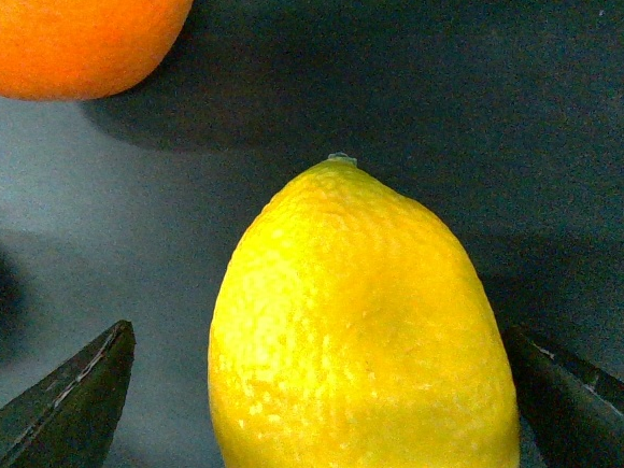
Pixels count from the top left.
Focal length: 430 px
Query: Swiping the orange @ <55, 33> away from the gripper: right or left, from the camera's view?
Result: Left
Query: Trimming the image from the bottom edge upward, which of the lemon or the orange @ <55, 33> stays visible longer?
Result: The orange
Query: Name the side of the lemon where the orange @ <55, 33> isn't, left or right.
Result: Right
